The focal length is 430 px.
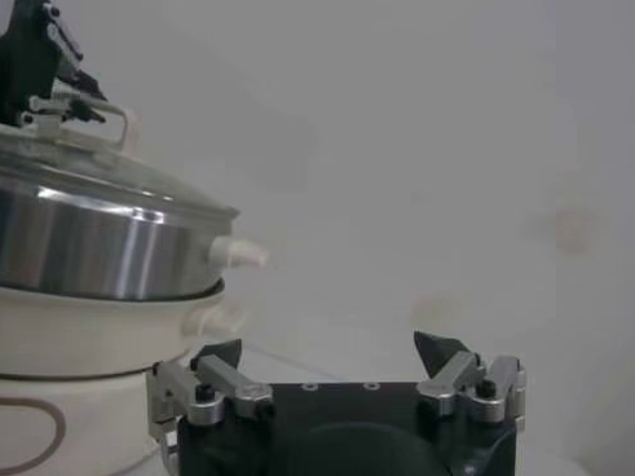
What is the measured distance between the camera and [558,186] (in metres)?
0.61

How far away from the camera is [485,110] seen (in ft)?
2.02

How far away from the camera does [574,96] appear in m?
0.59

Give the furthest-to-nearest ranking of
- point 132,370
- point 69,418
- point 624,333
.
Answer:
point 624,333 > point 132,370 > point 69,418

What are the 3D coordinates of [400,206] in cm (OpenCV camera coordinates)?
(12.4, -4.7, 64.5)

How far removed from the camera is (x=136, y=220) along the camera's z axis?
28.3 centimetres

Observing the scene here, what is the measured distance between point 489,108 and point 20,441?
2.097 feet

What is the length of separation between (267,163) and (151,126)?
20.7cm

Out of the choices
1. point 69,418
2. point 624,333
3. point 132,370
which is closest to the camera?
point 69,418

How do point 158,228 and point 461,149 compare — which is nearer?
point 158,228

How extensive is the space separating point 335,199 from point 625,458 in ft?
1.89

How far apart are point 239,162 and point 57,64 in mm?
346

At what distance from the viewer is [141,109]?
2.317 feet

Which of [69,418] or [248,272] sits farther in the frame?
[248,272]

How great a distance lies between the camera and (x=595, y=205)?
60.2cm

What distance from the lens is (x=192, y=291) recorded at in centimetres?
33.6

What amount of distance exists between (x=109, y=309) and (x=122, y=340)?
0.03 meters

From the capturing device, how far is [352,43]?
645mm

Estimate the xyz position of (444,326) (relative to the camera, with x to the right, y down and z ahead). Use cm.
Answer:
(19.1, 13.4, 64.8)

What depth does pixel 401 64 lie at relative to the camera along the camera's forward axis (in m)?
0.63

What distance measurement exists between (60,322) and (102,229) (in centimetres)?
6.4

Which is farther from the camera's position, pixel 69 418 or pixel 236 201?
pixel 236 201

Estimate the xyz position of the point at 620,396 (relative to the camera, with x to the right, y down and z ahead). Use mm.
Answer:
(442, 231, 624)
